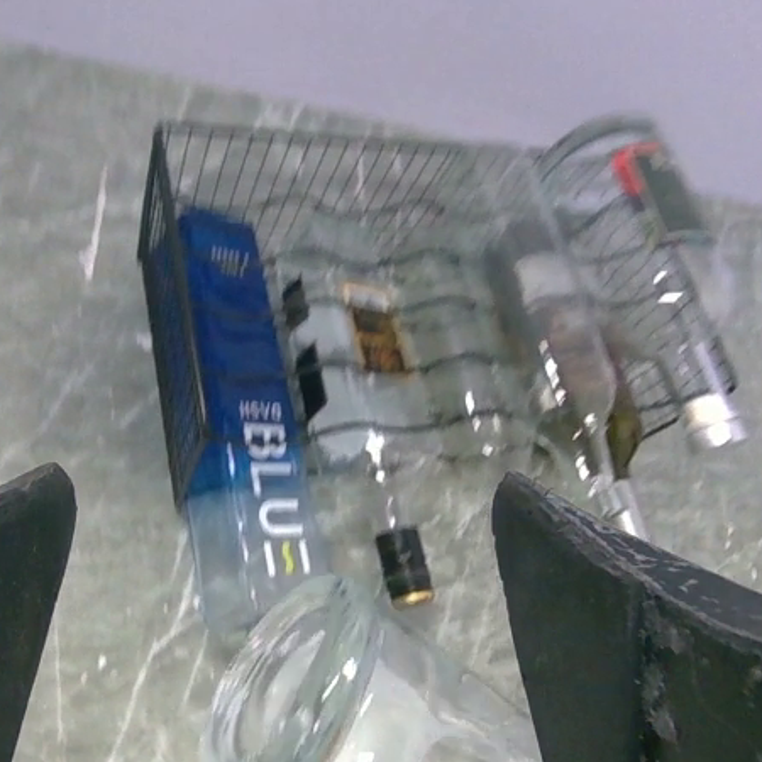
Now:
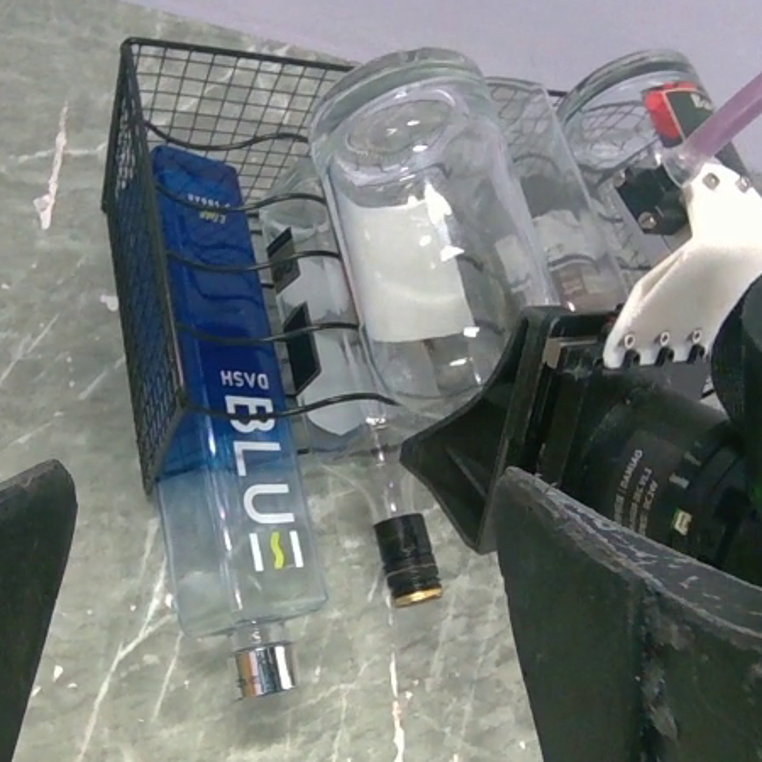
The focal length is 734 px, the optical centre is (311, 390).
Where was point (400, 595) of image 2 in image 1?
[397, 597]
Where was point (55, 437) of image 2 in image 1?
[98, 461]
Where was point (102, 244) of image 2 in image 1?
[138, 290]
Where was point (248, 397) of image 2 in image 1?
[263, 425]
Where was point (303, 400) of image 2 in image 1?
[313, 427]
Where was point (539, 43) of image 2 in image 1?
[531, 95]
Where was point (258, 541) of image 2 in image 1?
[271, 550]
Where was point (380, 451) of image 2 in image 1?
[379, 471]
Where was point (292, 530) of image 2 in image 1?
[301, 541]
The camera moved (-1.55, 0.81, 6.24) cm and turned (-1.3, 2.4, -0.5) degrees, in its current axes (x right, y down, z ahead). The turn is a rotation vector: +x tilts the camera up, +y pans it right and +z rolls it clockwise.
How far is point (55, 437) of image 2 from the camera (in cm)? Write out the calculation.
In image 1: (98, 461)
Lens distortion: small
Corrected for the turn = (98, 461) rotated by (1.3, -2.4, 0.5) degrees = (64, 443)
Disparity in x = 64 - 55 = 9 px, too small to triangulate
Depth ~ 42.3 cm
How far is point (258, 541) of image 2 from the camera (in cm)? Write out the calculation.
In image 1: (271, 550)
Lens distortion: small
Corrected for the turn = (271, 550) rotated by (1.3, -2.4, 0.5) degrees = (239, 533)
Disparity in x = 239 - 258 = -19 px
Pixels from centre = 239 - 311 = -72 px
Depth = (focal length * move right - pixels from centre * move ahead) / disparity = (734 * (-1.55) - (-72) * 6.24) / (-19) = (-1137.7 - (-449.28)) / (-19) = -688.42 / (-19) = 36.2 cm
